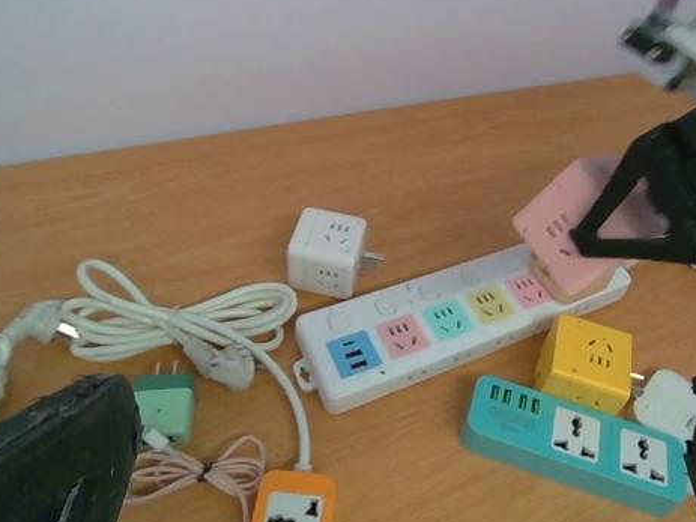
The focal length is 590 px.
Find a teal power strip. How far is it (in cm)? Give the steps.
Position in the image: (612, 458)
Endpoints: (566, 483), (592, 409)
Size in the image = √((592 - 566)² + (483 - 409)²) = 78 px
Real size ≈ 5.5 cm
Depth = focal length · real size / size in the image = 590 · 5.5 / 78 = 41.6 cm
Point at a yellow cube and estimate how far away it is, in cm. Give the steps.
Position in the image: (585, 355)
Endpoints: (541, 349), (630, 376)
Size in the image = √((630 - 541)² + (376 - 349)²) = 93 px
Real size ≈ 6.7 cm
Depth = focal length · real size / size in the image = 590 · 6.7 / 93 = 42.5 cm
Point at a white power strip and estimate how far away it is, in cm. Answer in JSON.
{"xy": [372, 345], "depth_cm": 45.8}
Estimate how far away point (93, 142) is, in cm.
61.9
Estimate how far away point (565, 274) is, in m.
0.349
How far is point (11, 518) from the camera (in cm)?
6.7
